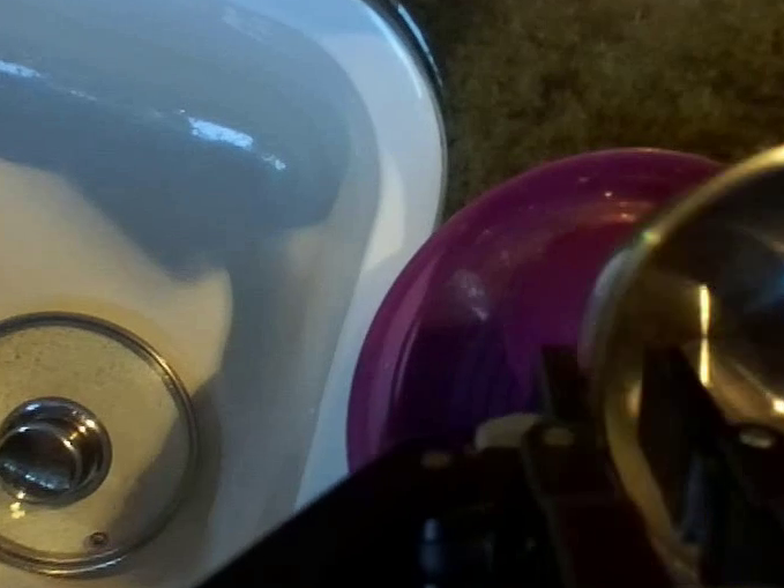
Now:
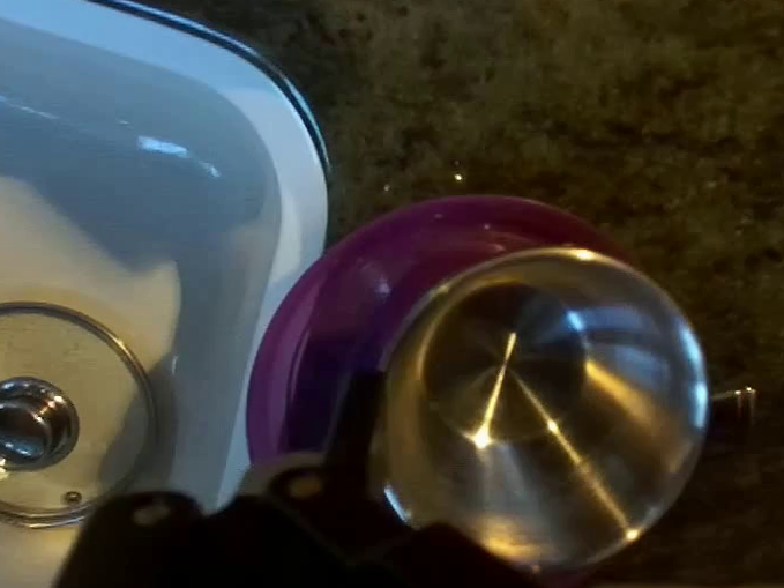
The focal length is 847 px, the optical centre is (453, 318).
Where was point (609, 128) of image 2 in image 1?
[782, 82]
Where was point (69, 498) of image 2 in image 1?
[95, 540]
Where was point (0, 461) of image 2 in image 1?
[19, 495]
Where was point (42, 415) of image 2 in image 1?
[71, 440]
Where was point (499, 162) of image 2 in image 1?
[653, 118]
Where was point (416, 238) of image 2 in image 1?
[558, 204]
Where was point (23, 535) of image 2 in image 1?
[39, 583]
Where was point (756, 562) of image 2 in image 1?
out of view
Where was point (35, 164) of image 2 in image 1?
[75, 157]
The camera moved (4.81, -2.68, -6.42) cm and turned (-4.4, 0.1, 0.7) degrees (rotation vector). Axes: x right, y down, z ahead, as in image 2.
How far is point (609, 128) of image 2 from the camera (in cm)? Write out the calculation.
Match in image 1: (782, 82)
Lens distortion: small
Corrected for the turn = (782, 82) rotated by (4.4, -0.1, -0.7) degrees = (785, 6)
Shift in x = 785 − 609 = 176 px
Pixels from centre = 785 − 453 = 332 px
Depth = (focal length × move right − pixels from centre × move ahead) ÷ shift = (847 × 4.81 − 332 × (-6.42)) ÷ 176 = (4074.07 − (-2131.44)) ÷ 176 = 6205.51 ÷ 176 = 35.3 cm
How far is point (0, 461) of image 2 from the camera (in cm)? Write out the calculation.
Match in image 1: (19, 495)
Lens distortion: small
Corrected for the turn = (19, 495) rotated by (4.4, -0.1, -0.7) degrees = (25, 433)
Shift in y = 433 − 461 = -28 px
Pixels from centre = 433 − 318 = 115 px
Depth = (focal length × move down − pixels from centre × move ahead) ÷ shift = (847 × (-2.68) − 115 × (-6.42)) ÷ (-28) = (-2269.96 − (-738.3)) ÷ (-28) = -1531.66 ÷ (-28) = 54.7 cm
